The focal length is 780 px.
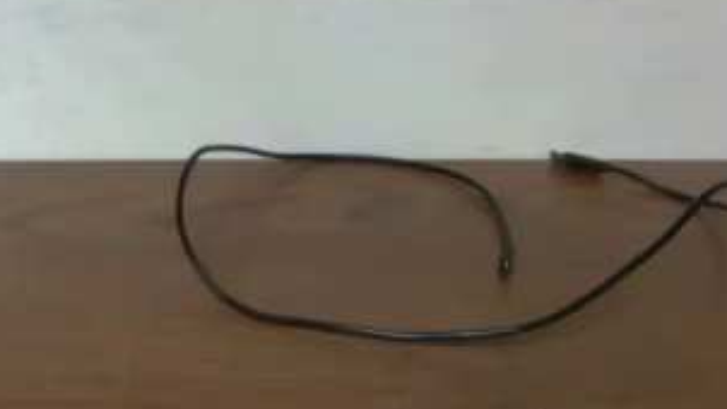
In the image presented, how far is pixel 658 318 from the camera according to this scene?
1.406 feet

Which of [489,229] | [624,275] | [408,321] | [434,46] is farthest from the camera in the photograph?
[434,46]

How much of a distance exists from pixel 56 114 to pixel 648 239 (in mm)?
435

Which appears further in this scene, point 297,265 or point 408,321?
point 297,265

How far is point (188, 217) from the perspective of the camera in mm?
528

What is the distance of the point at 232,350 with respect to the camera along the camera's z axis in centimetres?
39.8

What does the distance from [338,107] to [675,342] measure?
296mm

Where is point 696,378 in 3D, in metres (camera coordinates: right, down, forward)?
(0.159, 0.084, 0.383)

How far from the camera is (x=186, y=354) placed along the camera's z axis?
1.290 feet

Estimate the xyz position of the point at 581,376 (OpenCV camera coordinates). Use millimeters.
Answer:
(105, 84, 383)

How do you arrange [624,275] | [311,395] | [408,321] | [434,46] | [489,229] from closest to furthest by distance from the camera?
[311,395] → [408,321] → [624,275] → [489,229] → [434,46]

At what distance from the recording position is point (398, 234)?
0.509 m

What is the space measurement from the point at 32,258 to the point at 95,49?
7.02 inches

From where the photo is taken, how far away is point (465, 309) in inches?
17.06

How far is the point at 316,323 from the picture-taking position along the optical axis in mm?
416

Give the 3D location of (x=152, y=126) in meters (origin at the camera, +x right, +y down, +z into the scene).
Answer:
(-0.163, -0.060, 0.601)

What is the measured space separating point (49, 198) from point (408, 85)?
27.5 cm

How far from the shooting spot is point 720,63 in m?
0.590

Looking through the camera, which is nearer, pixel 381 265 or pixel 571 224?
pixel 381 265

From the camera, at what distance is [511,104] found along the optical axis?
1.964 feet

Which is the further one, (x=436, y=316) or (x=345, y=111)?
(x=345, y=111)

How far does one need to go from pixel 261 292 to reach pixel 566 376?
0.566ft

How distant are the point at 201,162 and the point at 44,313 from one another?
21.4 centimetres
